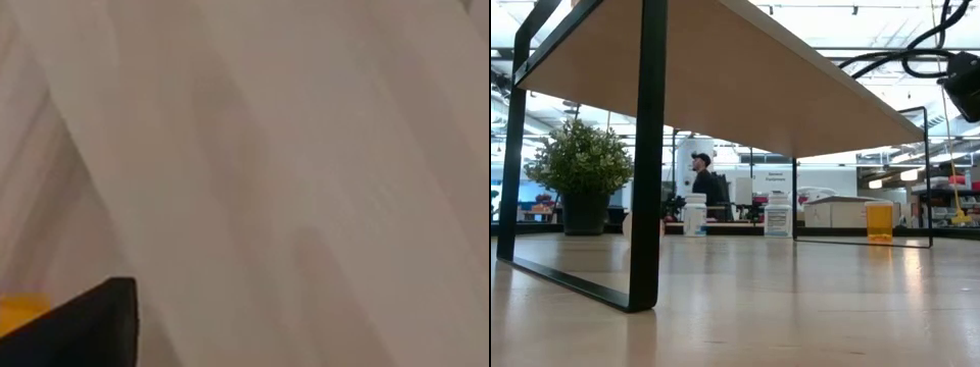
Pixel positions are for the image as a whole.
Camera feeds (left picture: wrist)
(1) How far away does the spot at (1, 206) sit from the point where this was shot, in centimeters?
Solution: 47.3
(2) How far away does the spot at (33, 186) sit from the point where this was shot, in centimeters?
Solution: 47.5
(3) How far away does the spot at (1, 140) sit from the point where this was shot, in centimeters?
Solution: 48.4
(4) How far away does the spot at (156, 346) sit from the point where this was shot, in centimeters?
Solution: 44.8
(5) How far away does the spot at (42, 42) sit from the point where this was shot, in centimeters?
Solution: 34.2
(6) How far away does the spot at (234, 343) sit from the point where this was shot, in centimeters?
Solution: 30.4
